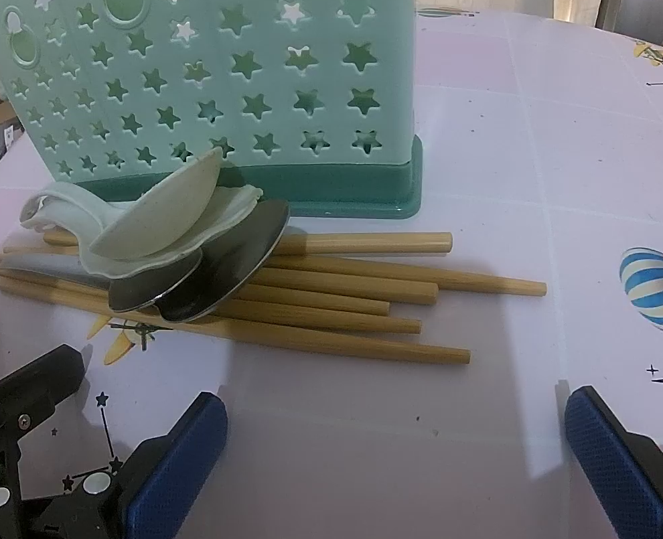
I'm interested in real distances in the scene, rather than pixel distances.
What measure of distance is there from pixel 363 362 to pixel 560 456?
67 mm

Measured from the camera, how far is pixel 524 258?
14.2cm

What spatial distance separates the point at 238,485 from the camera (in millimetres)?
107

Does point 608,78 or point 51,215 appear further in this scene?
point 608,78

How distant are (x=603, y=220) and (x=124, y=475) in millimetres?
189

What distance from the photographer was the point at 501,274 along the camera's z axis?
13.9 centimetres

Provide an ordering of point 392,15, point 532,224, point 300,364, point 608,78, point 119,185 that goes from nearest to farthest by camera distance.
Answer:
1. point 392,15
2. point 300,364
3. point 532,224
4. point 119,185
5. point 608,78

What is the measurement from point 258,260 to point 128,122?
10.4cm

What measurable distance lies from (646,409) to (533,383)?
42 mm

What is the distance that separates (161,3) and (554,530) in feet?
0.660

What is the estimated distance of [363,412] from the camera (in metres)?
0.116

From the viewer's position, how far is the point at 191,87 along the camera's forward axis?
0.136 metres

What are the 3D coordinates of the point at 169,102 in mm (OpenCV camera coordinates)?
(-64, -64, 142)

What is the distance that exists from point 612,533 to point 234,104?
18.5 centimetres

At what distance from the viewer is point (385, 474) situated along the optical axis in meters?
0.103

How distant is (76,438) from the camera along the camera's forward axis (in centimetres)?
12.3

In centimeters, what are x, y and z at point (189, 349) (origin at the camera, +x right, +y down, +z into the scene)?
(-5.1, 2.7, 13.9)

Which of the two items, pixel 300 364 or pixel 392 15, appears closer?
pixel 392 15

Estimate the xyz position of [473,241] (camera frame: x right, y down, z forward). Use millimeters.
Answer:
(53, -11, 150)

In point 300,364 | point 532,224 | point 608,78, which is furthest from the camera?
point 608,78

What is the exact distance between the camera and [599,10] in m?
0.924

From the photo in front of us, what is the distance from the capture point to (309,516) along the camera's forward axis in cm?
9.9
